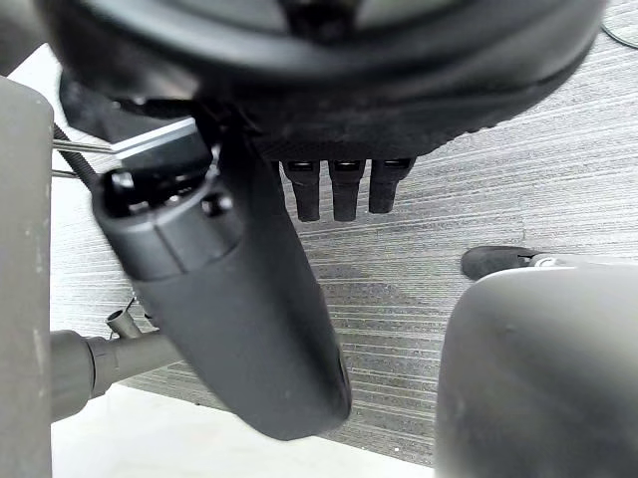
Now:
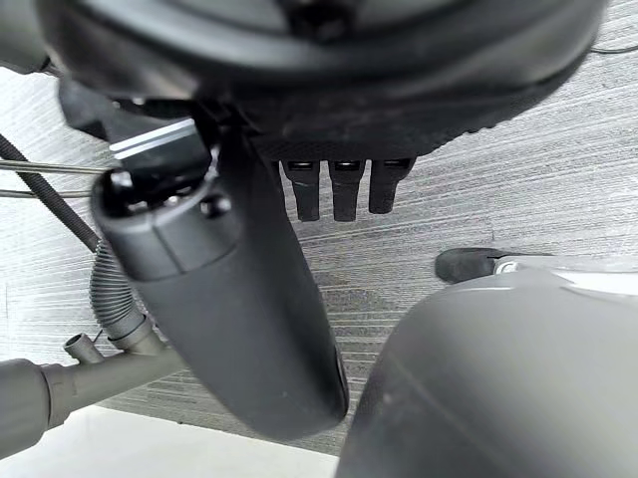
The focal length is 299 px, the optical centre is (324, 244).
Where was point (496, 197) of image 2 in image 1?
[530, 195]
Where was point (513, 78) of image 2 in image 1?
on the gripper
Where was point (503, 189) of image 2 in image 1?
[537, 188]
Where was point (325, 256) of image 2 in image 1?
[348, 248]
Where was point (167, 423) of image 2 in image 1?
[185, 404]
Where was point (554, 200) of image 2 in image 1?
[590, 201]
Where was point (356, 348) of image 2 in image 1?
[375, 341]
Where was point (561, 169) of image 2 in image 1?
[599, 169]
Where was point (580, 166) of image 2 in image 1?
[619, 167]
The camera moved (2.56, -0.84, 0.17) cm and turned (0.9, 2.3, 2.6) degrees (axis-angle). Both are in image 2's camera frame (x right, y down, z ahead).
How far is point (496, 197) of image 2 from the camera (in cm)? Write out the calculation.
Same point in image 1: (530, 195)
Lens distortion: small
With the camera's turn undone = (530, 195) rotated by (-0.9, -2.3, -2.6) degrees = (510, 192)
Disparity in x = 510 - 496 = 14 px
Pixels from centre = 510 - 324 = 186 px
Depth = (focal length * move right - pixels from centre * move ahead) / disparity = (299 * 2.56 - 186 * 0.17) / 14 = (765.44 - 31.62) / 14 = 733.82 / 14 = 52.4 cm
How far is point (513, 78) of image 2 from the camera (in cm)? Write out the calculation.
Same point in image 1: it moves with the camera, so can't triangulate
Estimated depth ~ 5.0 cm
